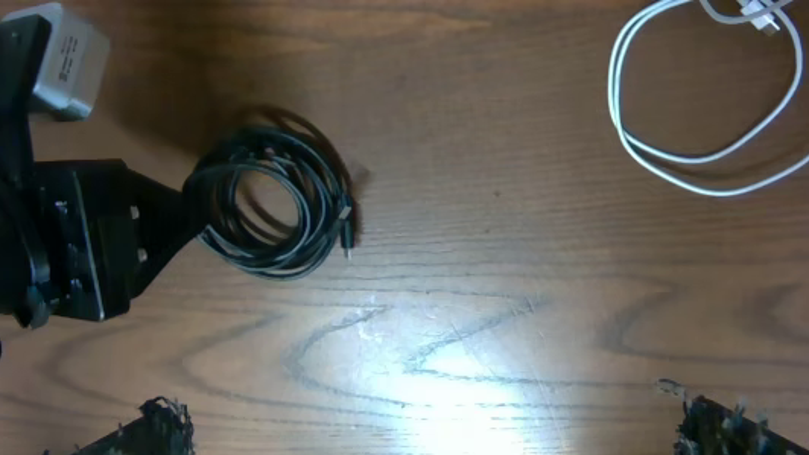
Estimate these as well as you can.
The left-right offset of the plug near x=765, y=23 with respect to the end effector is 20.1cm right.
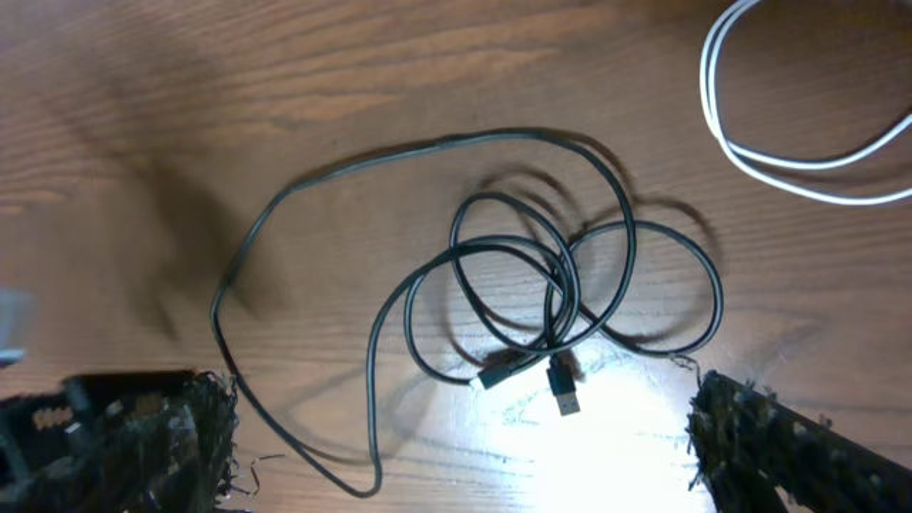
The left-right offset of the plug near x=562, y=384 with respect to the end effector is 6.9cm right.
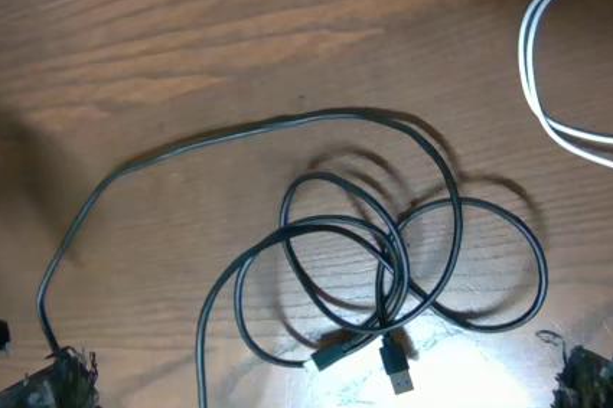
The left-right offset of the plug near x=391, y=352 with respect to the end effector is 4.8cm right.
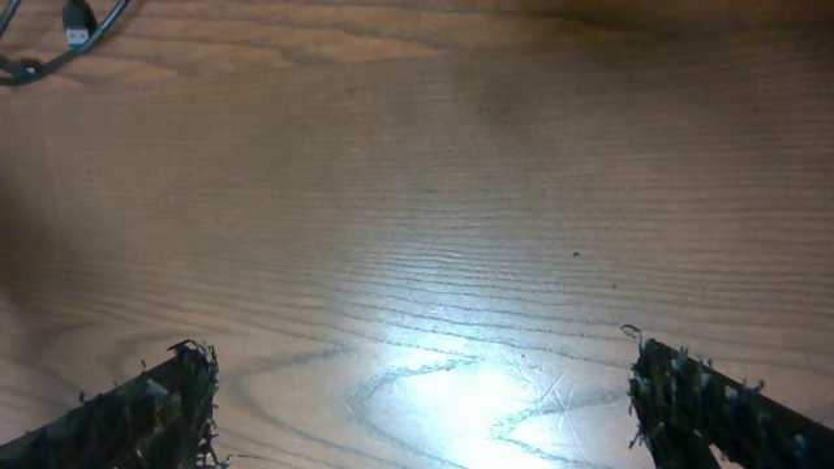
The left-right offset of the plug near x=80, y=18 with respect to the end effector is 23.4cm left.
